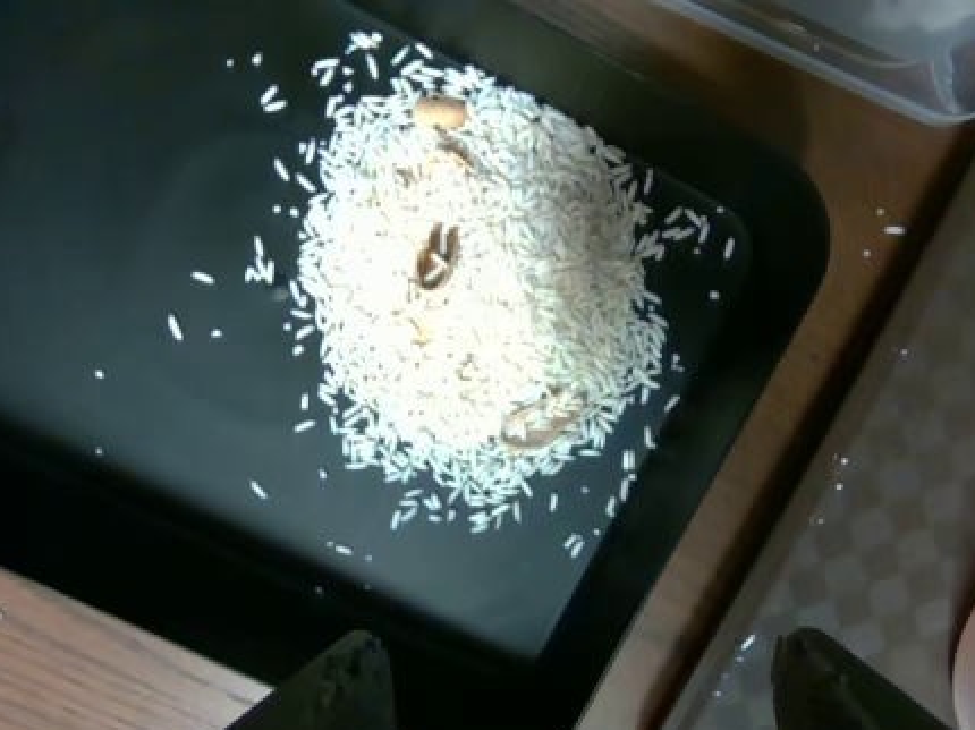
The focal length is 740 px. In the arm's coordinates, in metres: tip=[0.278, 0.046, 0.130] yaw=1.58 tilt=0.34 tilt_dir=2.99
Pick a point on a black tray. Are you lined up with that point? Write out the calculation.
Black tray: at (85, 184)
Where the gripper would land: (550, 463)
Error right in the picture ≈ -0.137 m
Error up in the picture ≈ 0.083 m
Picture right, in the arm's axes = (cos(yaw), sin(yaw)) = (cos(1.58), sin(1.58)) = (-0.009, 1.000)
Picture up, in the arm's axes = (-sin(yaw), cos(yaw)) = (-1.000, -0.009)
Move = error right × picture right + error up × picture up = -0.137 × (-0.009, 1.000) + 0.083 × (-1.000, -0.009) = (-0.082, -0.138) m
Goal = tip + move = (0.278, 0.046) + (-0.082, -0.138) = (0.196, -0.092) m
Length of the move = √((-0.082)² + (-0.138)²) = 0.161 m
Lined up (within 0.02 m)? 0.161 ≥ 0.02, so no
